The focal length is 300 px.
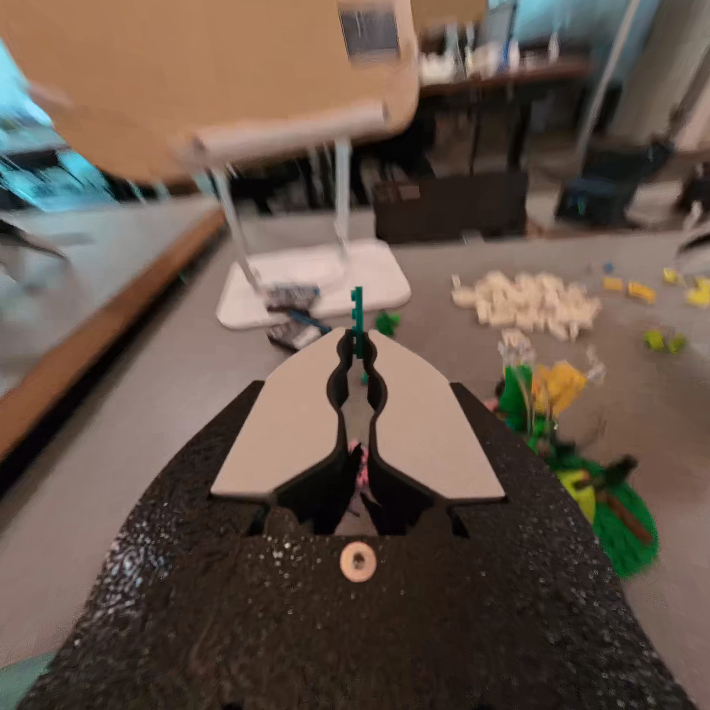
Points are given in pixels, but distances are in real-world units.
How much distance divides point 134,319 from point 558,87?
1.83 meters

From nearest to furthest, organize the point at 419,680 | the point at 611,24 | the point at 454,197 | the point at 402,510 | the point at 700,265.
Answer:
the point at 419,680 → the point at 402,510 → the point at 700,265 → the point at 454,197 → the point at 611,24

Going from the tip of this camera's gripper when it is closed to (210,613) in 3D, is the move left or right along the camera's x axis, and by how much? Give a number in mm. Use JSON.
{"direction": "left", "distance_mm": 22}

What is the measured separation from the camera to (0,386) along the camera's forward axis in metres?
0.22

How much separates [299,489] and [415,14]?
1.71 metres

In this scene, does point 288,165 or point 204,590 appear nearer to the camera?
point 204,590

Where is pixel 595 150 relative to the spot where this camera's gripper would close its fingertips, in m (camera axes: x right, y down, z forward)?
(0.346, -0.285, 0.285)

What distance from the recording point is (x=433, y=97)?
4.388 ft

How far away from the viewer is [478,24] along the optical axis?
6.074 ft

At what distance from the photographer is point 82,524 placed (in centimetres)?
18.9

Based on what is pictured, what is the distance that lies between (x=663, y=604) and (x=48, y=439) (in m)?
0.41

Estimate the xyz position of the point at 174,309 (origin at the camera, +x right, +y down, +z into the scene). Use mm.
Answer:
(-222, -56, 366)

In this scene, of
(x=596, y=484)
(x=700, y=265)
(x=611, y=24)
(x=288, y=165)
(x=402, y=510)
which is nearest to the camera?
(x=402, y=510)

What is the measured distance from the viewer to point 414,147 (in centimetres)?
149.1

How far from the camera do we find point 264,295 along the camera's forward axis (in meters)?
0.36

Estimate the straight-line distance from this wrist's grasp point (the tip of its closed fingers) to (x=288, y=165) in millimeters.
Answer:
1977

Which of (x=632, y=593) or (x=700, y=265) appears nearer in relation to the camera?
(x=632, y=593)

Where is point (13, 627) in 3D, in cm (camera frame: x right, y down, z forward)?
(-17.8, 14.2, 15.5)

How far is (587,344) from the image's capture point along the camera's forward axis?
270 mm

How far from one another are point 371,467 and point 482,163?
13.920 ft

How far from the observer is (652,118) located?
328.4cm

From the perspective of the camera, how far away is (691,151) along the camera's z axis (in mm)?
3054

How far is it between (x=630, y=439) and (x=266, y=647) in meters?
0.26

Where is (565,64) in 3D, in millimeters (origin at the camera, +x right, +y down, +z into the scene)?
(844, -1167, 1195)

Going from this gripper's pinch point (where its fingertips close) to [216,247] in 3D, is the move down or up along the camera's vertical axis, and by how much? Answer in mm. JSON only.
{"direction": "up", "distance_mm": 172}

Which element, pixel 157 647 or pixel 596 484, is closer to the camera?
pixel 157 647

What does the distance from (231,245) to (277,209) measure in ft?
5.87
